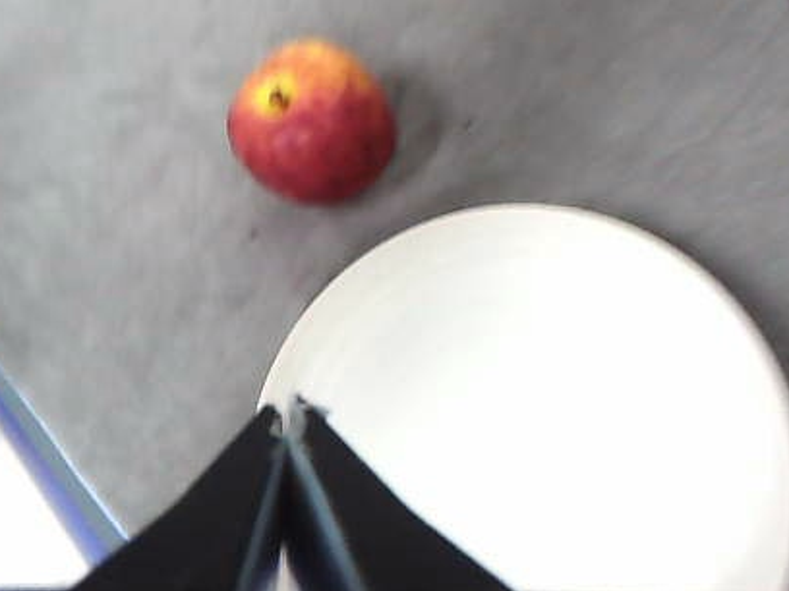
How far to go forward till I'm level with the apple at column 310, row 122? A rough figure will do.

0.26 meters.

How far are the gripper fingertips from the plate at column 546, row 379? A rough figure will do.

0.23 meters.

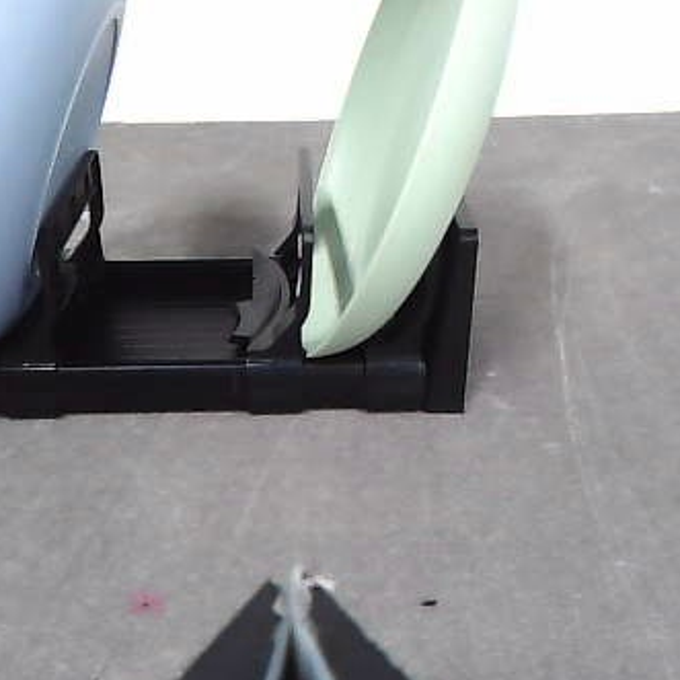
How far to go forward till I'm level with the plate at column 27, row 111? A rough figure will do.

0.20 meters.

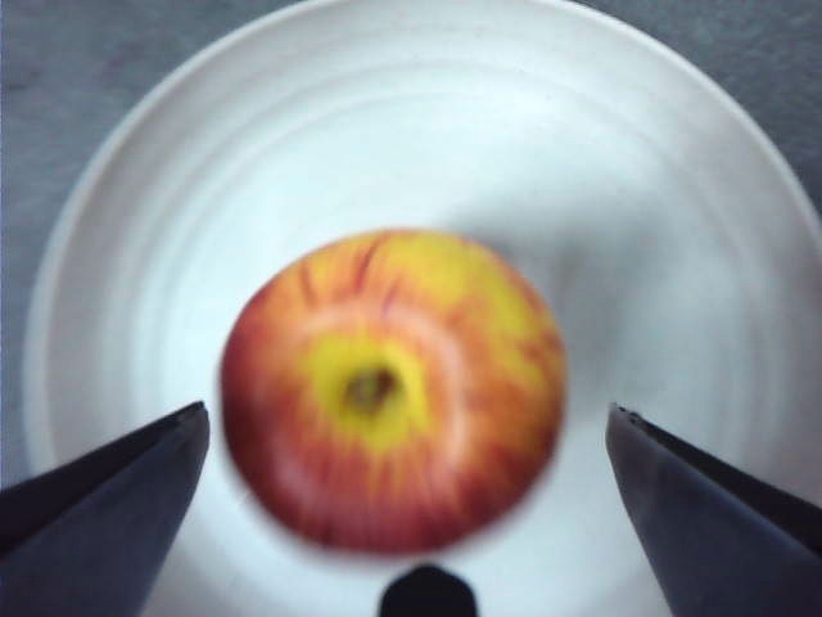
How far to go forward till I'm level with the plate at column 534, row 129? A rough figure will do.

0.06 meters.

